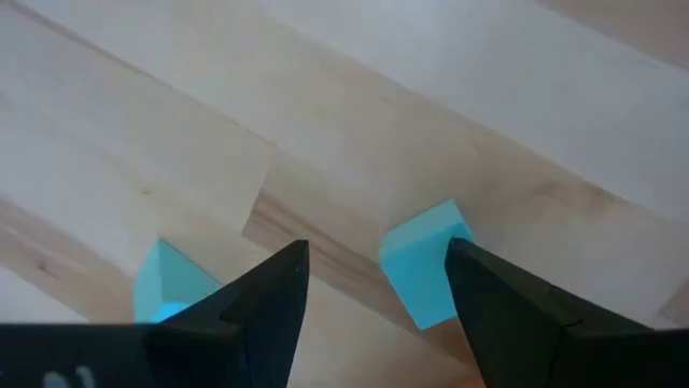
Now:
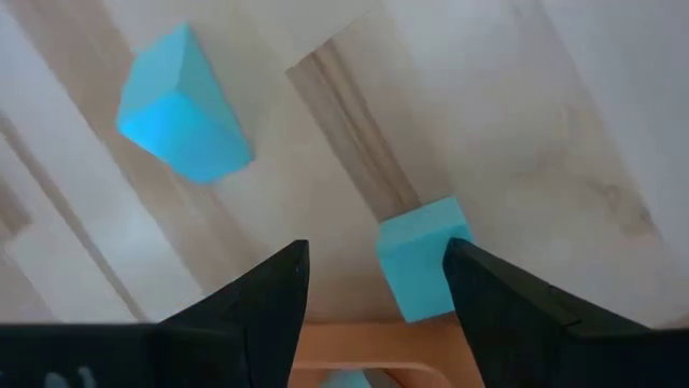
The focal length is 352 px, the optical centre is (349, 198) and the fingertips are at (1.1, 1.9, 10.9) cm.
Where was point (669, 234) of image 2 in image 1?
[645, 201]
